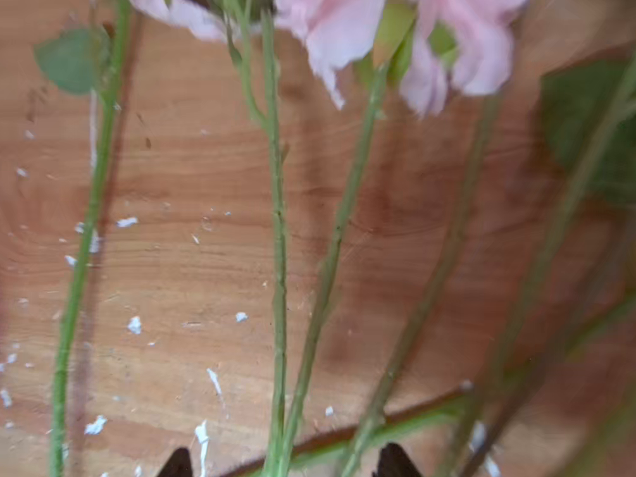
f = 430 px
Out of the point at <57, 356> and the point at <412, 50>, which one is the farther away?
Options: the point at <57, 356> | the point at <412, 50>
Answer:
the point at <57, 356>
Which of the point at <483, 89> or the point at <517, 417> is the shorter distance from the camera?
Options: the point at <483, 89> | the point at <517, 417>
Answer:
the point at <483, 89>
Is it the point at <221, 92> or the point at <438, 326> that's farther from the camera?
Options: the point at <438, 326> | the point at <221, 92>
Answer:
the point at <221, 92>
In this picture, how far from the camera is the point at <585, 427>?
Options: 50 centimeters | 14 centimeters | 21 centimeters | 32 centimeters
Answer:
14 centimeters
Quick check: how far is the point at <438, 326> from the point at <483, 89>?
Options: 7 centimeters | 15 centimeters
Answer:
7 centimeters
